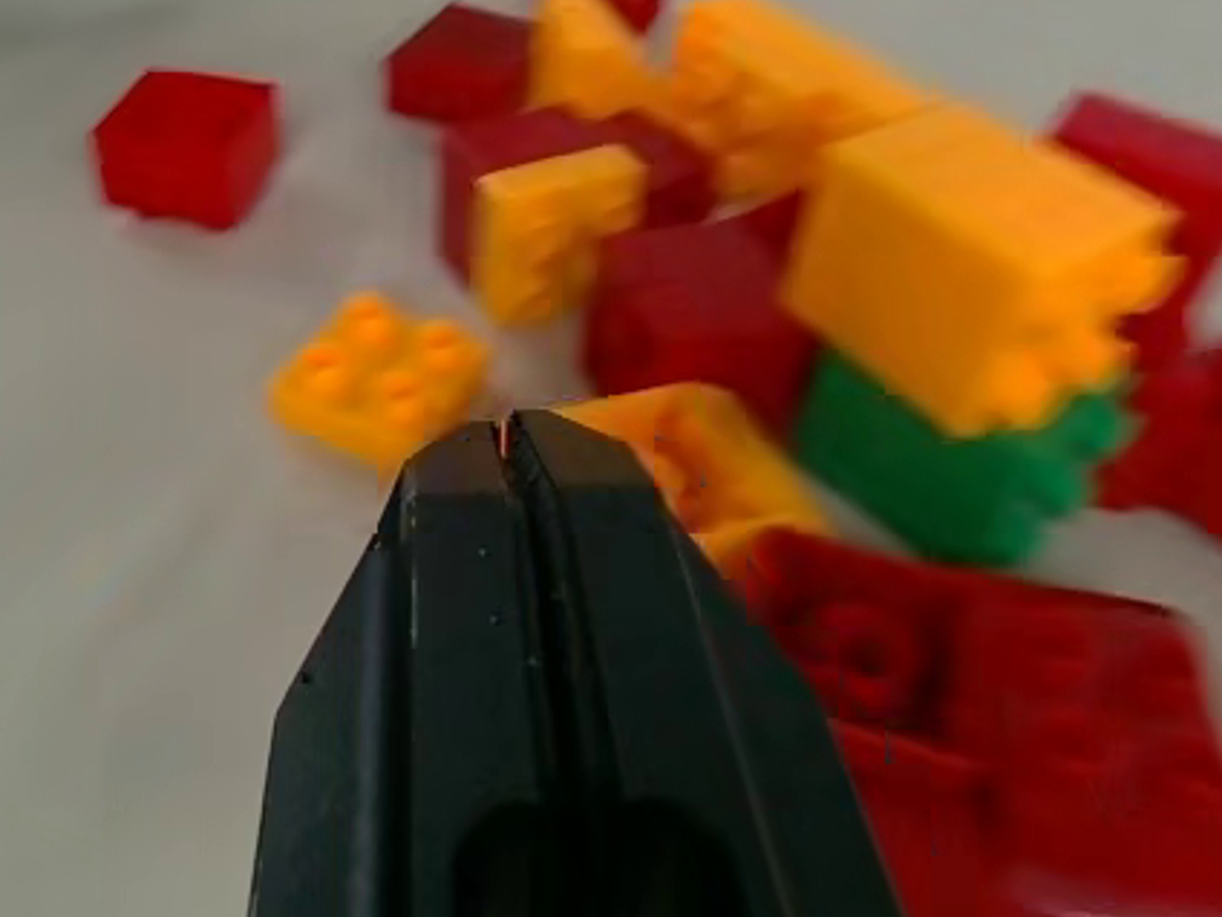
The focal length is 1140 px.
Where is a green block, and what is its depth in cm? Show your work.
Location: (961, 468)
Endpoints: (800, 444), (1092, 480)
Span in pixels = sqrt((1092 - 800)**2 + (480 - 444)**2) = 294 px
Actual span ~ 4.6 cm
Distance from the camera = focal length * actual span / span in pixels = 1140 * 4.6 / 294 = 17.8 cm
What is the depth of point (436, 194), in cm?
26.3
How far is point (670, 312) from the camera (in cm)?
19.6
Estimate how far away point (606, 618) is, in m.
0.07
